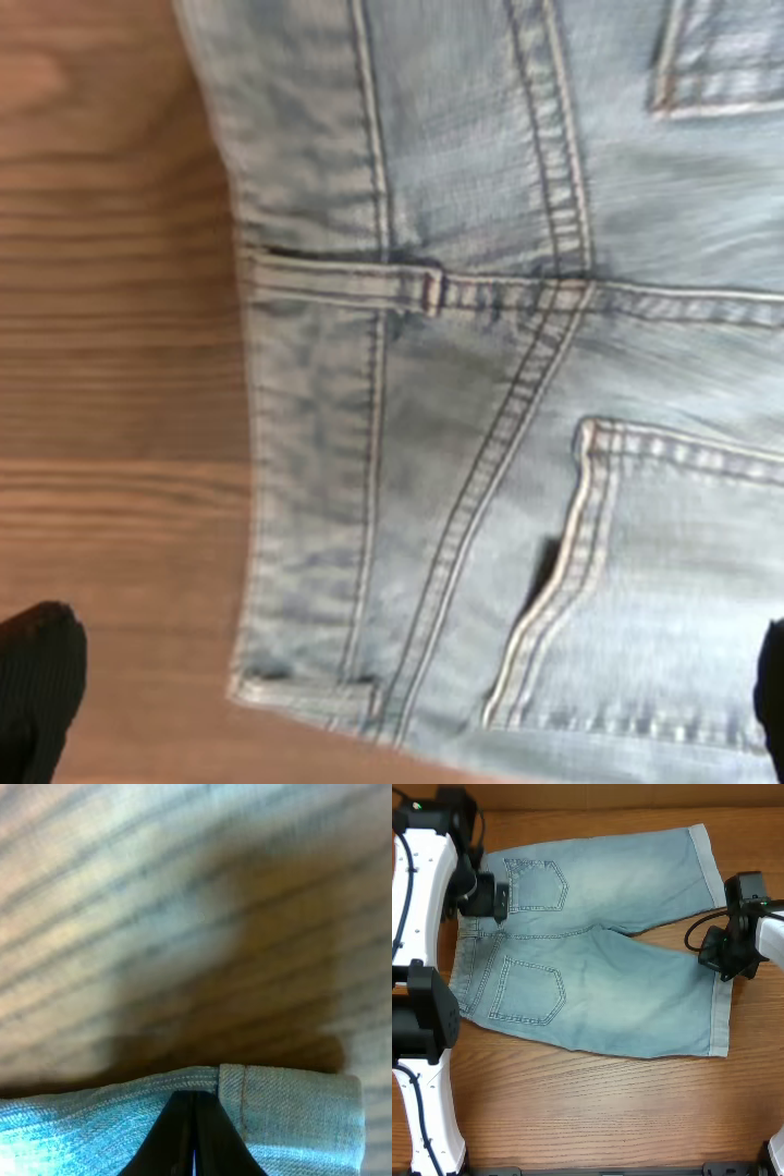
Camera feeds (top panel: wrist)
Distance from the fingertips to the shorts at <641, 327>: 5in.
